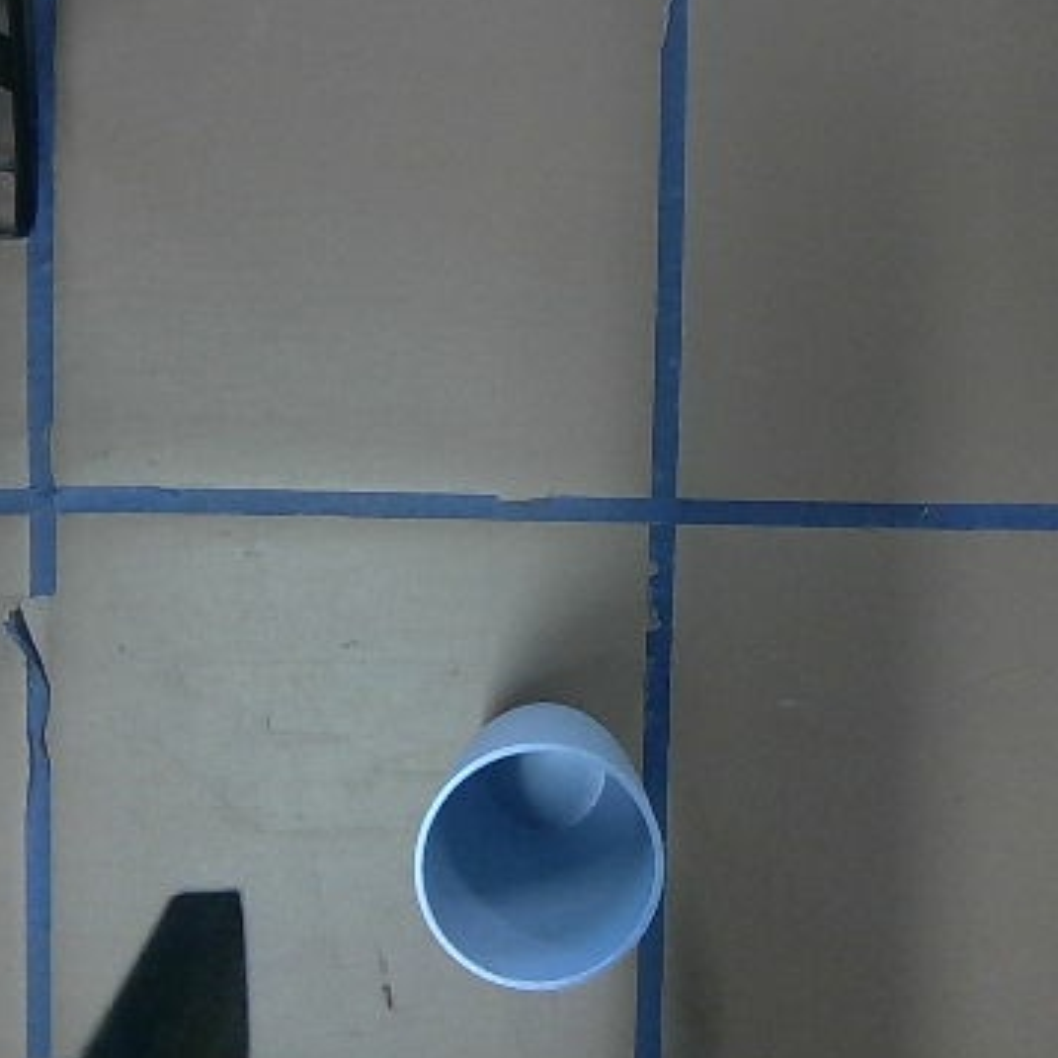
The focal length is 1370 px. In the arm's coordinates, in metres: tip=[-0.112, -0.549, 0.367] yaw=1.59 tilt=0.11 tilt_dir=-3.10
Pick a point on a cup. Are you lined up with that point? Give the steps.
Cup: at (540, 869)
Going straight down, the gripper lands at: (591, 580)
Gap right in the picture ≈ -0.021 m
Gap up in the picture ≈ -0.107 m
Picture right, in the arm's axes = (cos(yaw), sin(yaw)) = (cos(1.59), sin(1.59)) = (-0.019, 1.000)
Picture up, in the arm's axes = (-sin(yaw), cos(yaw)) = (-1.000, -0.019)
Move = gap right × picture right + gap up × picture up = -0.021 × (-0.019, 1.000) + (-0.107) × (-1.000, -0.019) = (0.107, -0.019) m
New position = tip + move = (-0.112, -0.549) + (0.107, -0.019) = (-0.005, -0.568) m
Length of the move = √(0.107² + (-0.019)²) = 0.109 m
Lined up (within 0.02 m)? 0.109 ≥ 0.02, so no
